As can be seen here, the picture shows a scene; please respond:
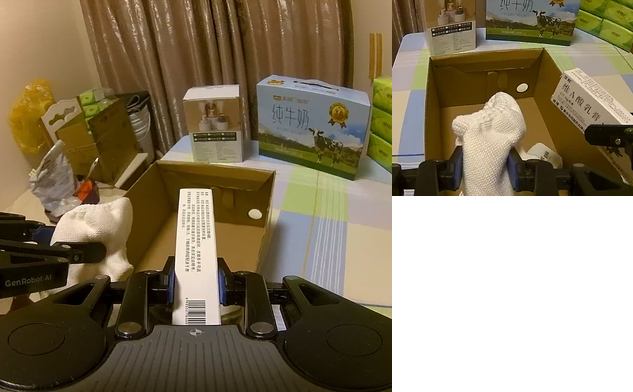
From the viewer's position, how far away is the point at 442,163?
9.6 cm

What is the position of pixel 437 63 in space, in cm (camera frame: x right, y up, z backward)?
(-12.9, 6.0, -34.2)

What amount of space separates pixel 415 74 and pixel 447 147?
0.761 feet

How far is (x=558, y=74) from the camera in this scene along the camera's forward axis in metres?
0.345

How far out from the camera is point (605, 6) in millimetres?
627

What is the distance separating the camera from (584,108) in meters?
0.219

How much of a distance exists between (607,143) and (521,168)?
11.6 cm

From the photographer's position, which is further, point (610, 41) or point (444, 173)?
point (610, 41)

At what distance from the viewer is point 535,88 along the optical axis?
0.447 metres

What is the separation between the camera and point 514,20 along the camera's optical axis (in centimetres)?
58.2

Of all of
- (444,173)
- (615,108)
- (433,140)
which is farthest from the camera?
(433,140)

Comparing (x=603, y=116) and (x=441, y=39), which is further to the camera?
(x=441, y=39)

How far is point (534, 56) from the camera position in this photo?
383mm

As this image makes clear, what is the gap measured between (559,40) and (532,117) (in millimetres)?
321

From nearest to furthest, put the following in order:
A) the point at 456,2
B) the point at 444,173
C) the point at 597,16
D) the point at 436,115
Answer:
1. the point at 444,173
2. the point at 436,115
3. the point at 456,2
4. the point at 597,16

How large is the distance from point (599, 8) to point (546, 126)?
0.498m

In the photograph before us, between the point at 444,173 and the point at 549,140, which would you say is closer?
the point at 444,173

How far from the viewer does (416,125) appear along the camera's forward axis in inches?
15.01

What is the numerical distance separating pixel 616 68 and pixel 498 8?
400mm

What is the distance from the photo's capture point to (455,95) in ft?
1.331

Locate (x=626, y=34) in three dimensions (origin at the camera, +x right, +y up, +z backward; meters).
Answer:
(0.411, 0.223, -0.639)

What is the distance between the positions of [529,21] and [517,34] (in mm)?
59

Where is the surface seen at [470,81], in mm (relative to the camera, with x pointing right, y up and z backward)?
(-79, 32, -388)
